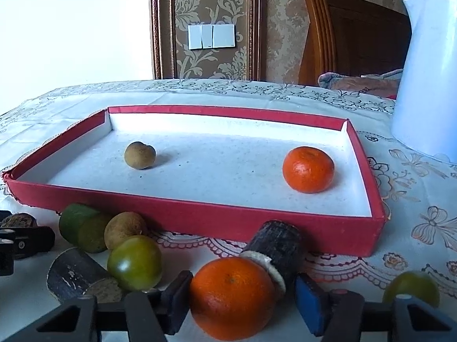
Operator: Turn the picture a quarter turn counterclockwise: would the tan longan be above or below the white kettle?
Robot: Below.
Operator: Which way would a fan aimed from the tan longan at the white kettle push the air, left or right as seen by the camera?
Robot: Right.
Operator: Would it be a mistake to say the green tomato @ (135, 263) is farther from the camera than the tan longan?
Robot: Yes.
Operator: If you edit the photo so the orange @ (308, 169) and the green tomato @ (135, 263) trade places, would the green tomato @ (135, 263) then be on the right or left of the orange @ (308, 169)?
Robot: Right.
